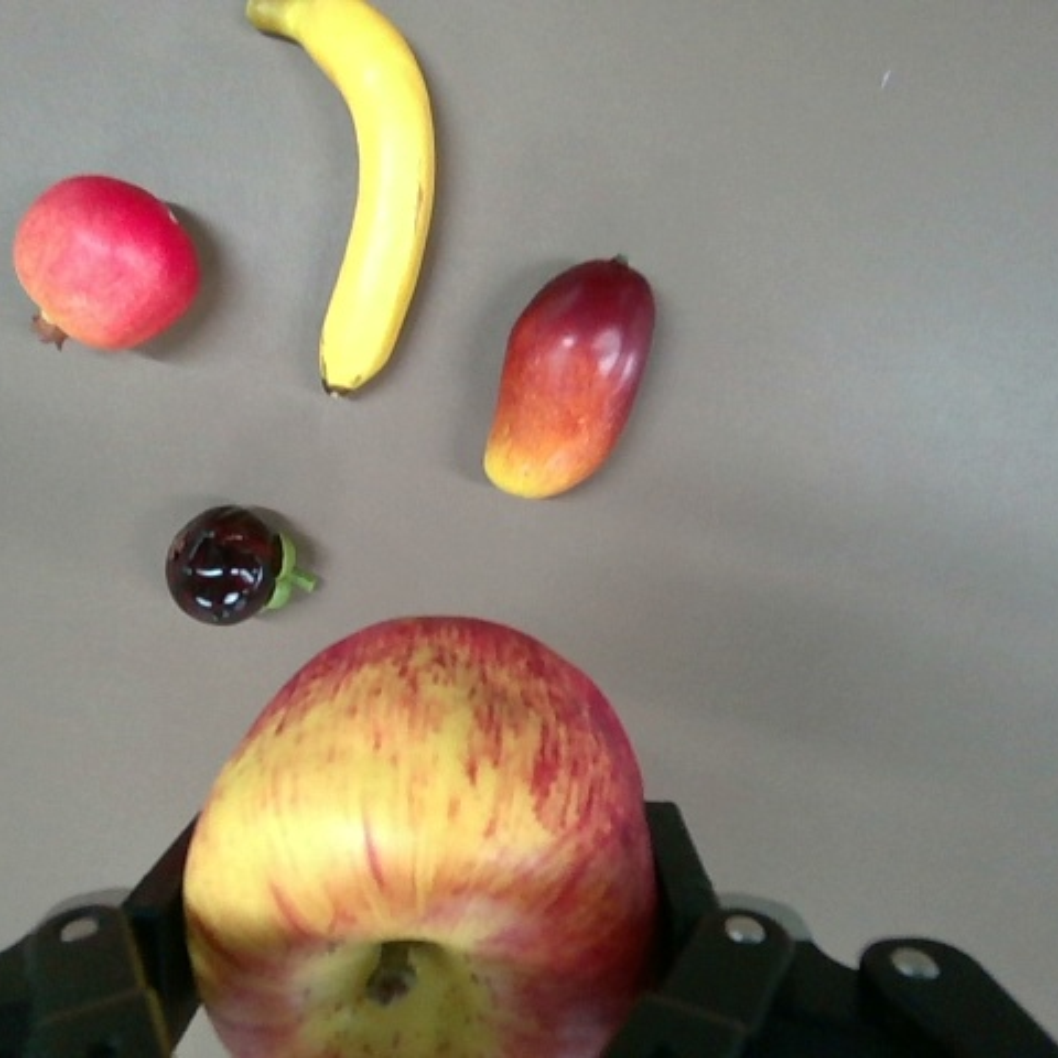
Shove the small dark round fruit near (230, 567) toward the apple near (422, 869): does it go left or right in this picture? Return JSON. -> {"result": "right"}
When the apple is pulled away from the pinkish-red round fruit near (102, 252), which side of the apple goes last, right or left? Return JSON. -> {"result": "left"}
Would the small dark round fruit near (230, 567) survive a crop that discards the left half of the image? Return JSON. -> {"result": "no"}
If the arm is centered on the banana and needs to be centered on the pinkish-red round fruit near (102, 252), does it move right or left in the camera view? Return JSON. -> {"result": "left"}
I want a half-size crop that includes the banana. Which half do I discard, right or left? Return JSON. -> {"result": "right"}
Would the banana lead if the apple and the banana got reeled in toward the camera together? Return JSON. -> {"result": "no"}
